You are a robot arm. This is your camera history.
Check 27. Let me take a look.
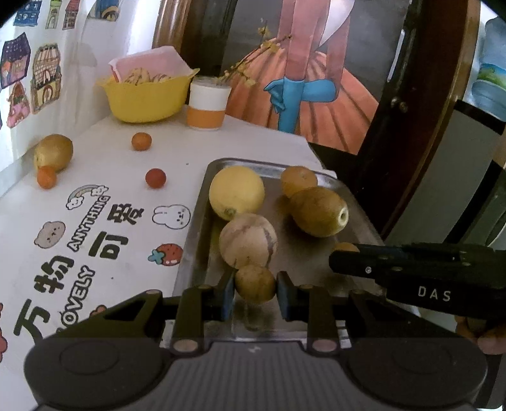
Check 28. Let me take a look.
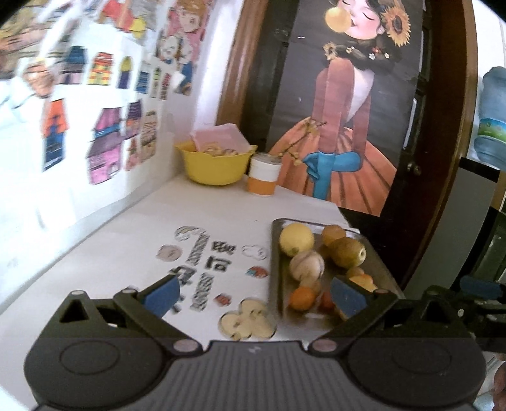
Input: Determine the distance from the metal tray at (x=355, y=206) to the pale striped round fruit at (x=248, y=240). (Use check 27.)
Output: Around 7.5 inches
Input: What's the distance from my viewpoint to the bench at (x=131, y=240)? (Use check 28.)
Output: Around 12.4 inches
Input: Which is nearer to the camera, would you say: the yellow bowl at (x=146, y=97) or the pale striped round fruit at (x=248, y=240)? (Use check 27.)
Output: The pale striped round fruit
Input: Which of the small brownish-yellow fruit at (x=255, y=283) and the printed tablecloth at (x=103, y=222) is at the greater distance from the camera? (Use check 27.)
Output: The printed tablecloth
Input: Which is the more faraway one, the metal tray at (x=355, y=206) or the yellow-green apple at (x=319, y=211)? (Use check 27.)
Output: The metal tray
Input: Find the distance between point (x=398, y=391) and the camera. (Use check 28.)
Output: Around 1.3 inches
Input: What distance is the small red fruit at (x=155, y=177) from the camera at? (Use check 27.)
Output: Around 10.0 inches
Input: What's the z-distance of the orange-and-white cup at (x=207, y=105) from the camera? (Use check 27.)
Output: Around 16.6 inches
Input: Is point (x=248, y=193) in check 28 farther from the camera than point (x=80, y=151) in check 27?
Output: Yes
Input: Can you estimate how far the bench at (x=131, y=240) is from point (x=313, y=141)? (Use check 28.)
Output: Around 31.3 inches
